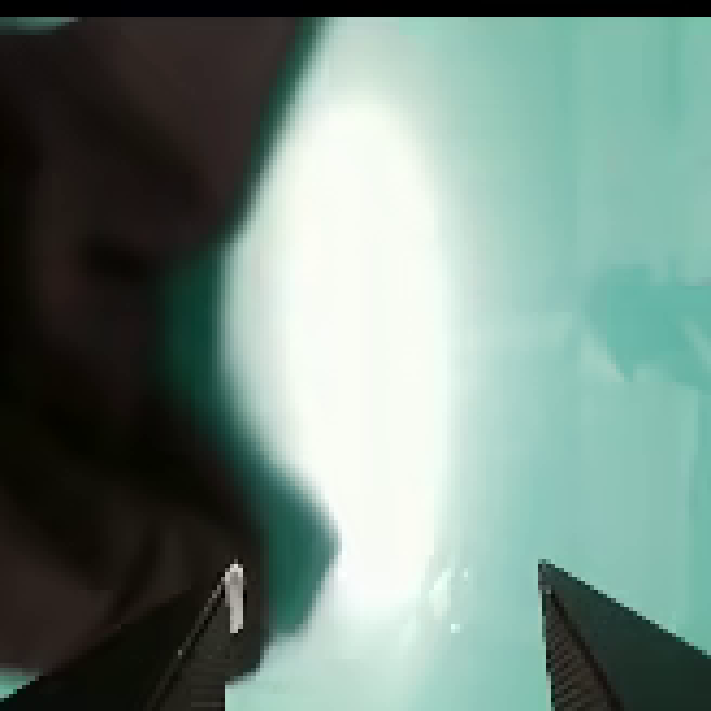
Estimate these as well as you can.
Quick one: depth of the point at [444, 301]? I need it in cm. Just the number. 32.4
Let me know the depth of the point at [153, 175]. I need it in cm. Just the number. 32.7
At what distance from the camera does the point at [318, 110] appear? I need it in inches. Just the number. 12.8
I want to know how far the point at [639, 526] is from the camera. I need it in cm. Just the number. 31.4
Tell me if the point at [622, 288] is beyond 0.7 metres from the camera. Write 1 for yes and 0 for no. 0
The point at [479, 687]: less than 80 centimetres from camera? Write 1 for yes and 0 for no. 1
